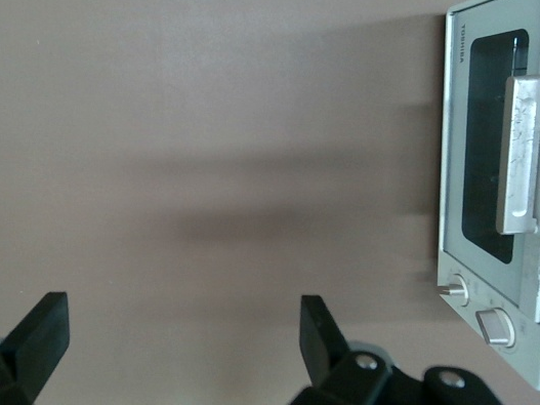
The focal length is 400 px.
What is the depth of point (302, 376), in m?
0.579
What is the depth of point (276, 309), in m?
0.561
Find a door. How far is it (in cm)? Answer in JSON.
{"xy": [484, 150], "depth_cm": 41.8}
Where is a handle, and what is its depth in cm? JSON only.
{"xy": [518, 154], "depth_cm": 32.5}
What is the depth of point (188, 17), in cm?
49.7
